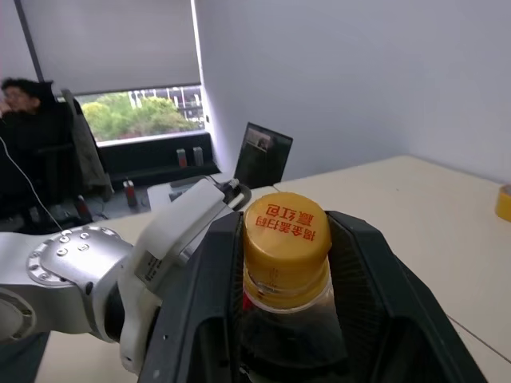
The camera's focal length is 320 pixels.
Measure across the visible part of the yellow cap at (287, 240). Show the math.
Actual size ≈ 3.6 cm
Opposite edges: (287, 192), (287, 307)
Apparent size = 307 − 192 = 115 px
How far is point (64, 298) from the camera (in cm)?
18.0
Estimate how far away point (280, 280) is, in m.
0.090
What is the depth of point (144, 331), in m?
0.140
